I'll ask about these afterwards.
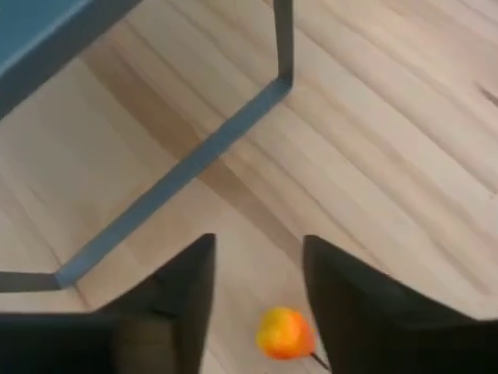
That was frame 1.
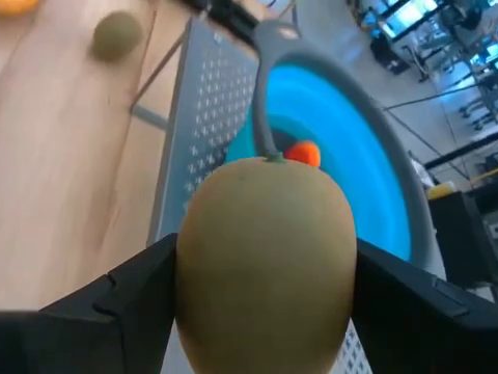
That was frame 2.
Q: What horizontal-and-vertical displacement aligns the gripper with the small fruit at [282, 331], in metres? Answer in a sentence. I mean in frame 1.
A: For the TCP to aim directly at the small fruit at [282, 331], the required in-plane correction is 0.017 m right and 0.088 m down.
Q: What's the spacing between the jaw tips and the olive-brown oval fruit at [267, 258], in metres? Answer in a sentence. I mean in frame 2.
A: The gap from the gripper tips to the olive-brown oval fruit at [267, 258] is around 0.032 m.
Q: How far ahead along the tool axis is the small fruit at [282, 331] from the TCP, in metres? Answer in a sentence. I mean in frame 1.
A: Measured along the approach axis, the fingertips are short of the small fruit at [282, 331] by 0.054 m.
